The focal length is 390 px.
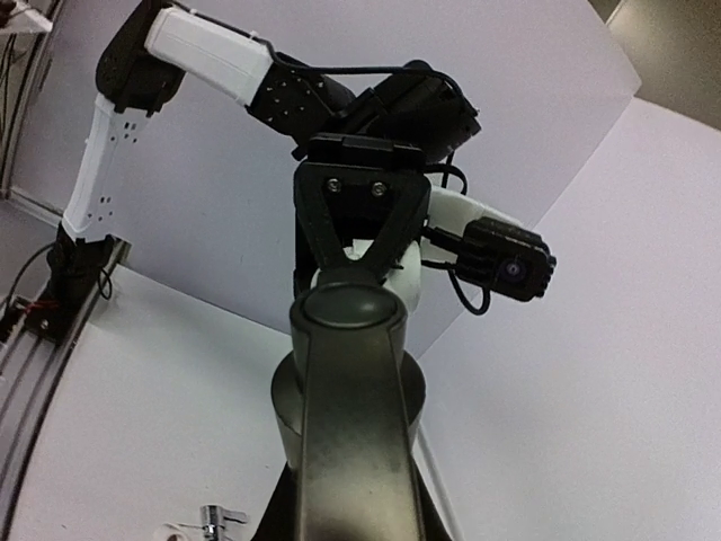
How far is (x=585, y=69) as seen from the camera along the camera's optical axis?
63.7 centimetres

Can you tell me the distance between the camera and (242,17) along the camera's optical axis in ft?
1.688

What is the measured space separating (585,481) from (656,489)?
0.131m

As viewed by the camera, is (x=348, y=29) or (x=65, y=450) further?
(x=348, y=29)

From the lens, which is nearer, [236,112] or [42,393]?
[42,393]

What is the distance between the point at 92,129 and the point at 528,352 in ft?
2.751

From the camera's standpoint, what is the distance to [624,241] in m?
0.625

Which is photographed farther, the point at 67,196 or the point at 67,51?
the point at 67,196

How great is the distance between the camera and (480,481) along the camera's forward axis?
0.681 metres

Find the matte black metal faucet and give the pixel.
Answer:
[352, 384]

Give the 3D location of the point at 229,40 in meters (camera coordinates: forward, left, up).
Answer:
(0.288, 0.108, 0.203)

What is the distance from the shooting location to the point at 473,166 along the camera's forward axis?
72.9 cm

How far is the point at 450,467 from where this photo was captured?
2.467 ft

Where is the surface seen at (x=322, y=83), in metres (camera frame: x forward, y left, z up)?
(0.271, 0.022, 0.142)

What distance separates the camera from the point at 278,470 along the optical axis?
543 millimetres

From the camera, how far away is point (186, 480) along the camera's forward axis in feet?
1.441

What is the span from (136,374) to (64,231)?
24.3 cm

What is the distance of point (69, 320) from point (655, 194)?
1054 millimetres
